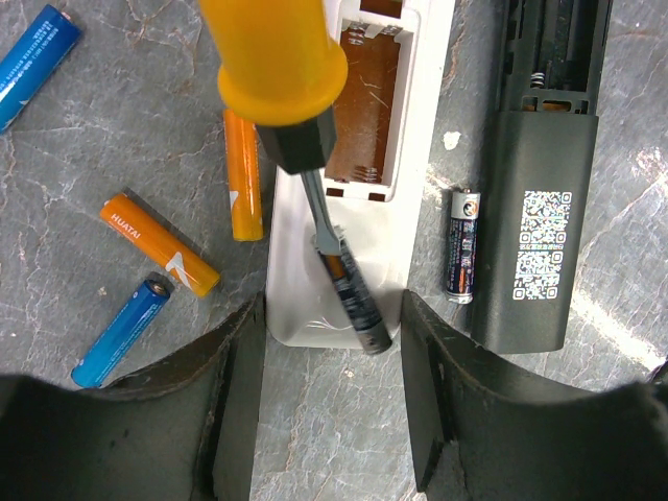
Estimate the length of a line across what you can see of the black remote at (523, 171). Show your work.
Real span ≈ 3.7 cm
Opposite edges: (489, 167), (588, 181)
Apparent span = √((588 − 489)² + (181 − 167)²) = 100 px
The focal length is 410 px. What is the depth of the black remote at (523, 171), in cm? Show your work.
Distance from the camera = focal length × real span / apparent span = 410 × 3.7 / 100 = 15.2 cm
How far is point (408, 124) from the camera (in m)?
0.129
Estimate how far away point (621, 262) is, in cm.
17.4
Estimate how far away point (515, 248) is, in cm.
14.7
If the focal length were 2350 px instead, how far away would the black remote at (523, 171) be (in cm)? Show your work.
Distance from the camera = focal length × real span / apparent span = 2350 × 3.7 / 100 = 87.0 cm
